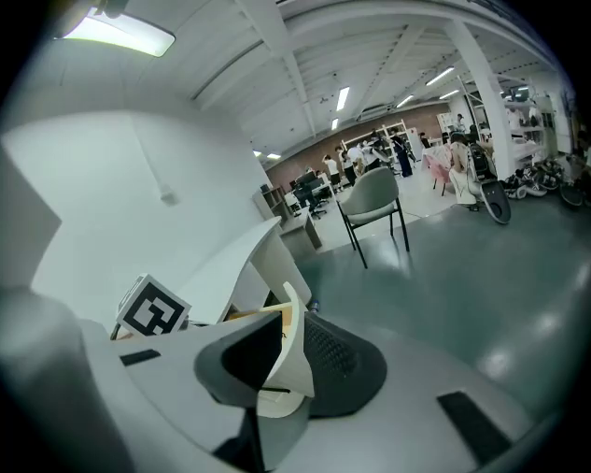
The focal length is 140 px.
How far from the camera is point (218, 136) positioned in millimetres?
1484

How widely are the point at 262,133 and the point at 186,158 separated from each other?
3249 millimetres

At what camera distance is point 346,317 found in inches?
34.98

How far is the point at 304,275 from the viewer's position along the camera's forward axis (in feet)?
5.128

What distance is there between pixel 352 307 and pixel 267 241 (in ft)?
2.553

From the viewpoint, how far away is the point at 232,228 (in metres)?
1.286

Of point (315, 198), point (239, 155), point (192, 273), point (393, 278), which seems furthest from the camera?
point (315, 198)

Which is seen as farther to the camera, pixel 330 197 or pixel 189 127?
pixel 330 197

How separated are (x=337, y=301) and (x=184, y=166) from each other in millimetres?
1686

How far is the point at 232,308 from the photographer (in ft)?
1.519

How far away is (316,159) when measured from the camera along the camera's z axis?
5094mm

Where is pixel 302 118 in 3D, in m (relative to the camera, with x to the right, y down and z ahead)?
(0.226, -3.455, 3.489)

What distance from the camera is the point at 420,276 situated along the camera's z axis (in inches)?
33.22

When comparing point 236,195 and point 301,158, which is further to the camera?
point 301,158

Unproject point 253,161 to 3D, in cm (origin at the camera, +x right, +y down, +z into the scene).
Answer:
(-69.8, -126.6, 218.0)

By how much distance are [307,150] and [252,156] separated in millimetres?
4024

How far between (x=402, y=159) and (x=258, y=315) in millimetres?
5400

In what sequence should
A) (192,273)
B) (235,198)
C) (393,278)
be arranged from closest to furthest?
(192,273)
(393,278)
(235,198)

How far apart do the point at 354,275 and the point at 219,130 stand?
240.4 cm

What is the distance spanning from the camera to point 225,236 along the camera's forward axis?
116.8 cm

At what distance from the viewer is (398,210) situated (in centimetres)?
103.6

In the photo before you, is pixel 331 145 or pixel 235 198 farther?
pixel 331 145

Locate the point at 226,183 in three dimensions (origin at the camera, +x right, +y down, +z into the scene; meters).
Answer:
(-0.743, -0.576, 1.400)
